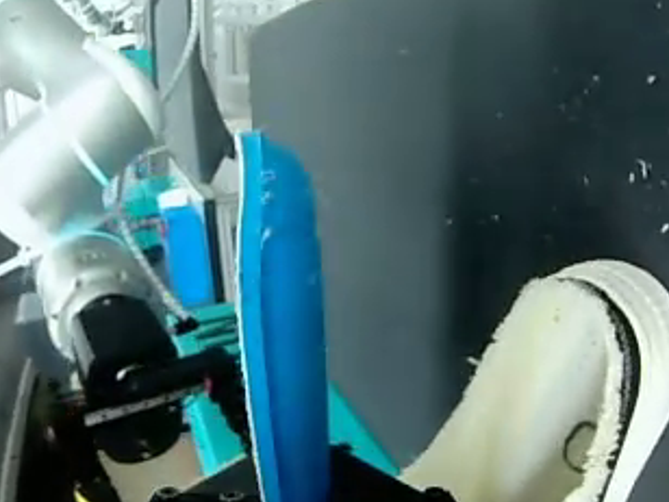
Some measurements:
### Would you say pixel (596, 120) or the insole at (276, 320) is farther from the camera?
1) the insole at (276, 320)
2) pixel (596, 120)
2

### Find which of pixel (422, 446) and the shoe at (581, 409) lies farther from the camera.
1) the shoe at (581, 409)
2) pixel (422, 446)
2

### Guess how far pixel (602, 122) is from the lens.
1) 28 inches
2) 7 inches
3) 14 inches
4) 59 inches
2

